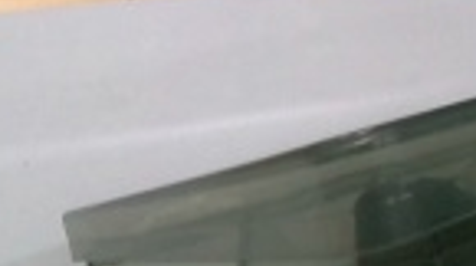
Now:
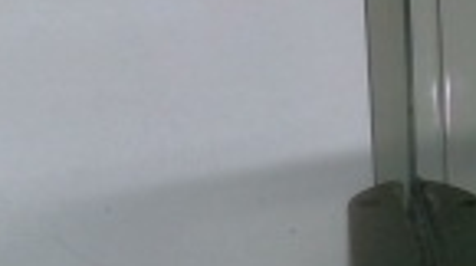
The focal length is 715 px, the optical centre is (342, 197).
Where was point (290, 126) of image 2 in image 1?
[25, 112]
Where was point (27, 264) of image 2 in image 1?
out of view
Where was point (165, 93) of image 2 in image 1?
out of view
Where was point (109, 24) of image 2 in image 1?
out of view
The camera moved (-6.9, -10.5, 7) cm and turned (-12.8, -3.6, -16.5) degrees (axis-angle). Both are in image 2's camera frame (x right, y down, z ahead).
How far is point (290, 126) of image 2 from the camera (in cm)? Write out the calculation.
Same point in image 1: (25, 112)
Lens distortion: small
Corrected for the turn = (25, 112) rotated by (12.8, 3.6, 16.5) degrees = (120, -137)
Disparity in y = -137 − 126 = -263 px
Pixels from centre = -137 − 197 = -334 px
Depth = (focal length × move down − pixels from centre × move ahead) ÷ disparity = (715 × (-10.5) − (-334) × 7) ÷ (-263) = (-7507.5 − (-2338)) ÷ (-263) = -5169.5 ÷ (-263) = 19.7 cm
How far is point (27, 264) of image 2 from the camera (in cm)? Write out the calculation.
Same point in image 1: out of view, so can't triangulate
Estimated depth ≈ 15.2 cm
